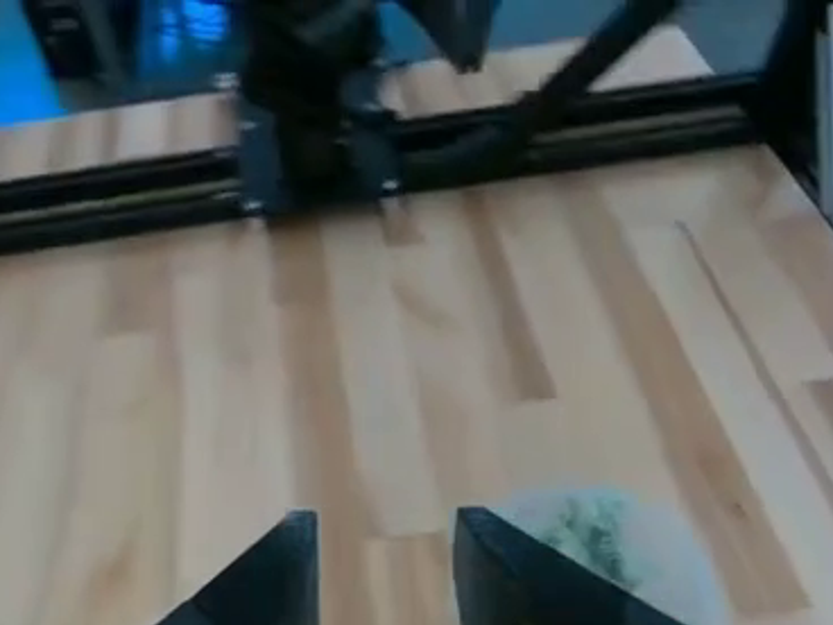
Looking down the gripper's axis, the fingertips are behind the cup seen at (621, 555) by 181 millimetres.
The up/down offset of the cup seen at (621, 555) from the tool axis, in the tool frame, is 109 millimetres down.
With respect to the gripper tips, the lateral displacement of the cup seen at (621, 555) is 117 millimetres to the right.
